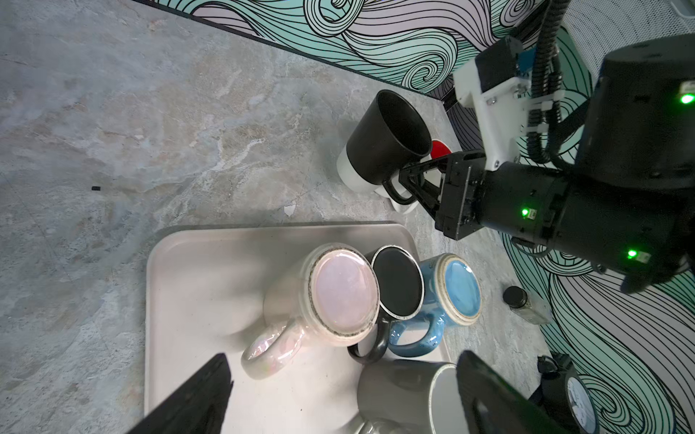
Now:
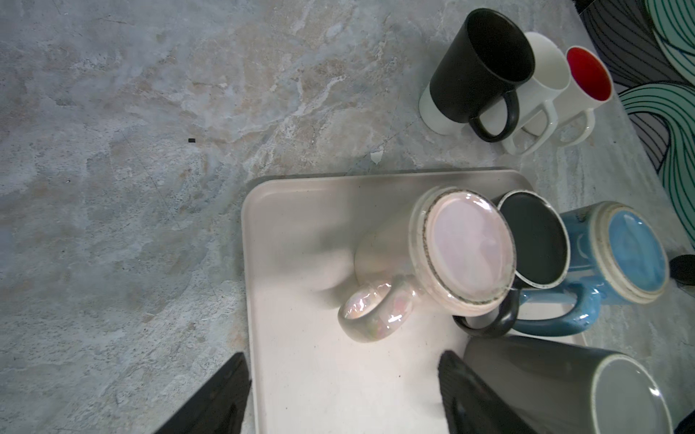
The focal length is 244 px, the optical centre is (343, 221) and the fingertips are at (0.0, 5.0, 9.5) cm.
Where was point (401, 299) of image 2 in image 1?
[292, 337]
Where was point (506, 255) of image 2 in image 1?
[371, 297]
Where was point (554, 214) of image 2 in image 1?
[413, 263]
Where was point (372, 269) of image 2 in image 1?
[276, 312]
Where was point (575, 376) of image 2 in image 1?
[422, 385]
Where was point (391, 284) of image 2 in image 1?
[286, 325]
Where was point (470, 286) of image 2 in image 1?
[343, 323]
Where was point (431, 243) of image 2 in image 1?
[315, 290]
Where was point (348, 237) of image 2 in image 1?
[259, 283]
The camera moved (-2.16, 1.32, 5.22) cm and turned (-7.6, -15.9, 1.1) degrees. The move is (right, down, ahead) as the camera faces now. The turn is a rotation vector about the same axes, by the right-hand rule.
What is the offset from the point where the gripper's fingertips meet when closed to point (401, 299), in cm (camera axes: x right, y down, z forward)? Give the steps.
Same point in image 1: (292, 337)
Lens distortion: small
Without the rotation = (292, 337) rotated by (7.6, 15.9, -1.1) degrees = (363, 298)
Disparity in x = 363 - 401 = -38 px
Pixels from centre = 363 - 343 = 20 px
Depth = (focal length * move right - pixels from centre * move ahead) / disparity = (244 * (-2.16) - 20 * 5.22) / (-38) = (-527.04 - 104.4) / (-38) = -631.44 / (-38) = 16.6 cm
Right of the camera ≈ 4.0 cm
Down from the camera ≈ 4.9 cm
Offset = (right, down, depth) - fingertips = (4.0, 4.9, 16.6) - (0.0, 5.0, 9.5) = (4.0, -0.1, 7.1) cm
If I closed now, would that point be between the fingertips? no
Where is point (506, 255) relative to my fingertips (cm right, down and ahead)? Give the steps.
Same point in image 1: (371, 297)
Lens distortion: small
Without the rotation = (371, 297) rotated by (7.6, 15.9, -1.1) degrees = (443, 266)
Disparity in x = 443 - 506 = -63 px
Pixels from centre = 443 - 343 = 100 px
Depth = (focal length * move right - pixels from centre * move ahead) / disparity = (244 * (-2.16) - 100 * 5.22) / (-63) = (-527.04 - 522) / (-63) = -1049.04 / (-63) = 16.7 cm
Right of the camera = (x - centre x) * depth / focal length = (506 - 343) * 16.7 / 244 = 11.2 cm
Down from the camera = (y - centre y) * depth / focal length = (255 - 221) * 16.7 / 244 = 2.3 cm
Offset = (right, down, depth) - fingertips = (11.2, 2.3, 16.7) - (0.0, 5.0, 9.5) = (11.2, -2.7, 7.2) cm
If I closed now, would that point be between the fingertips? no
